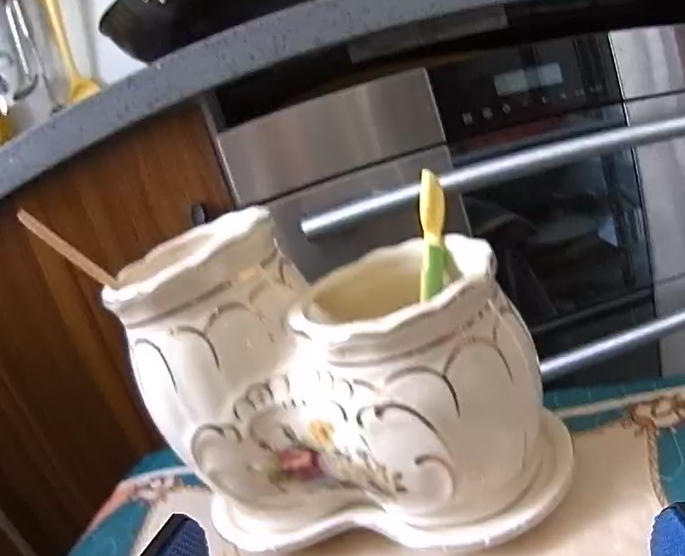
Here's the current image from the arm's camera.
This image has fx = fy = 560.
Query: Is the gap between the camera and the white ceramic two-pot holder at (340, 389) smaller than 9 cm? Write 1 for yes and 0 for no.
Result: 0
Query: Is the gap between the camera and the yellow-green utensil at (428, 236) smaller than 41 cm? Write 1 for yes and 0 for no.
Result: 1
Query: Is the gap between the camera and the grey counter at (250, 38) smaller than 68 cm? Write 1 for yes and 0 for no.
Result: 1
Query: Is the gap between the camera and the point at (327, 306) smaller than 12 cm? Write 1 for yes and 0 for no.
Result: 0
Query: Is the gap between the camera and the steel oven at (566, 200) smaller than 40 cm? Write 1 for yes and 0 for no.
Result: 0
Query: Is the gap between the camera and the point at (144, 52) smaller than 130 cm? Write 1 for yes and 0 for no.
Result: 1
